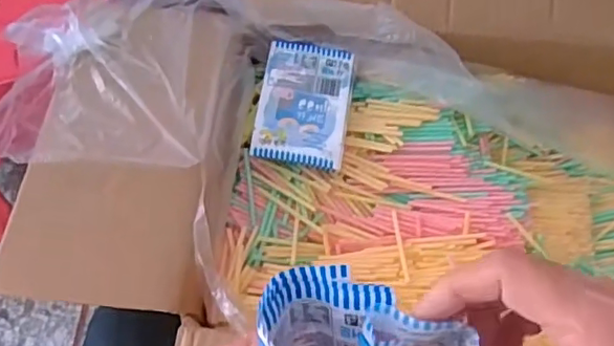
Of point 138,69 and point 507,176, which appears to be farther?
point 507,176

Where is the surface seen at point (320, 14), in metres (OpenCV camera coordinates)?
(0.010, -0.127, 0.477)

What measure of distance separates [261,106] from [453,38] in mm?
166

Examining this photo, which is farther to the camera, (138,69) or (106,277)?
(138,69)

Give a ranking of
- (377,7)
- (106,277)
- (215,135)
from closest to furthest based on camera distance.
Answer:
(106,277)
(215,135)
(377,7)

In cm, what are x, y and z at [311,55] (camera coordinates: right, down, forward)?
(0.4, -9.9, 49.7)

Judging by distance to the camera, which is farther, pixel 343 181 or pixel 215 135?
pixel 343 181

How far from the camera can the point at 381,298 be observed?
24.4 cm

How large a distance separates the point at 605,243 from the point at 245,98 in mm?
339

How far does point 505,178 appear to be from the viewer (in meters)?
0.505

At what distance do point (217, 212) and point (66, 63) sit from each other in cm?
15.3

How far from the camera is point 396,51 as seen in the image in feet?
1.600

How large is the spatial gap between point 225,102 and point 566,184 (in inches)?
12.40

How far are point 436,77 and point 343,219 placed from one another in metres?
0.138

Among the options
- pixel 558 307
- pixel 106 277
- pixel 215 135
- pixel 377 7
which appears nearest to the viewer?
pixel 558 307

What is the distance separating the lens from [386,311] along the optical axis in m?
0.243

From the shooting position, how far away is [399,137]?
19.46 inches

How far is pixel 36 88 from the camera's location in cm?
42.8

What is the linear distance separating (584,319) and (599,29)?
35.9 cm

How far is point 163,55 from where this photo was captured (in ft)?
1.490

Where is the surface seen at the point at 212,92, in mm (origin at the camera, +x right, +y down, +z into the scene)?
(-70, -59, 437)

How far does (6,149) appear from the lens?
0.392 meters

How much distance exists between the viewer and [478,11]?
0.486 m
